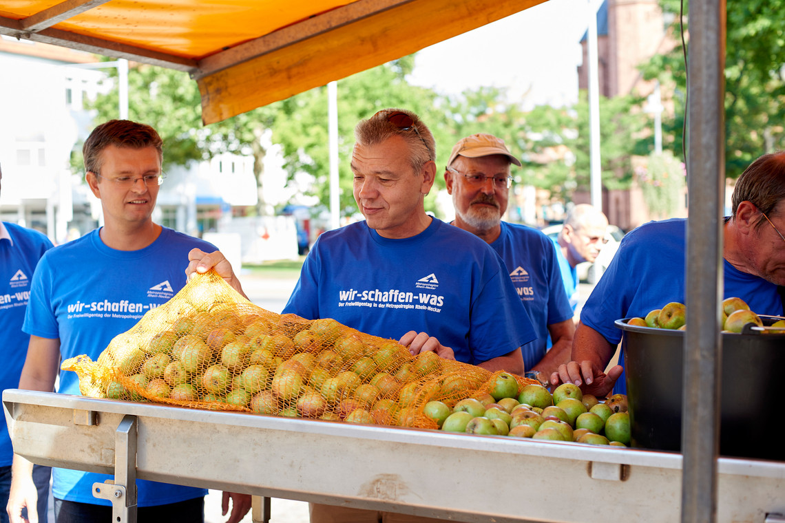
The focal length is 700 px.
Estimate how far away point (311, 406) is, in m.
2.070
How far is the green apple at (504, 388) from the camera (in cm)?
226.0
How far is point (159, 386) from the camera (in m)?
2.207
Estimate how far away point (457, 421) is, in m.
1.929
